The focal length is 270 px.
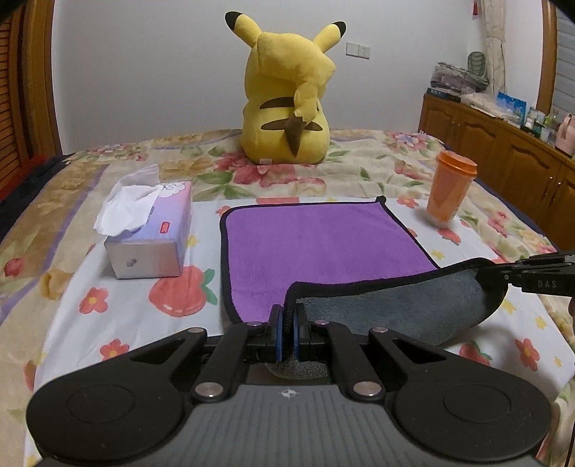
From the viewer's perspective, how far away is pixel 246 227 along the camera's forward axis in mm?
390

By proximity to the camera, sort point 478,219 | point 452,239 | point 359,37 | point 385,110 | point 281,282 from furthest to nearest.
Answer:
point 385,110 → point 359,37 → point 478,219 → point 452,239 → point 281,282

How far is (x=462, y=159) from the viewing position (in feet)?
1.270

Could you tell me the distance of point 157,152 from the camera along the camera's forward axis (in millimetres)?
711

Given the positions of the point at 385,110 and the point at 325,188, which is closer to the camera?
the point at 325,188

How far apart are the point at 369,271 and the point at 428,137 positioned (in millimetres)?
982

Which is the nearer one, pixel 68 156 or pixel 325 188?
pixel 325 188

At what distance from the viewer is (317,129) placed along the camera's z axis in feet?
2.081

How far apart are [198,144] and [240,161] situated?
21.2cm

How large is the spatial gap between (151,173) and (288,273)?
0.792 ft

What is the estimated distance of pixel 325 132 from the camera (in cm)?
66.0

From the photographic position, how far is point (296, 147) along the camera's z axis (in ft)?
2.013

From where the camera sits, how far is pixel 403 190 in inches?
23.67

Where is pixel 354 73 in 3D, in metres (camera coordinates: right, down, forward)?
(0.429, -1.151, 1.455)

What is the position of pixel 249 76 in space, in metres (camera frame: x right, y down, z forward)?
(-0.105, -0.451, 0.594)

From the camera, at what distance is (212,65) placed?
1.241 m

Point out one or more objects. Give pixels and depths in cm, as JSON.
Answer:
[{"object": "bed", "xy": [72, 252], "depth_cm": 32.7}, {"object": "wooden cabinet", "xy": [503, 151], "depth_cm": 105.8}, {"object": "light switch", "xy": [362, 50], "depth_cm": 135.0}, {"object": "floral bedsheet", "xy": [119, 309], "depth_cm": 25.0}, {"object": "yellow Pikachu plush", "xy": [288, 101], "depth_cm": 58.3}, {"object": "tissue box", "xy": [151, 234], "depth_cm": 27.0}]
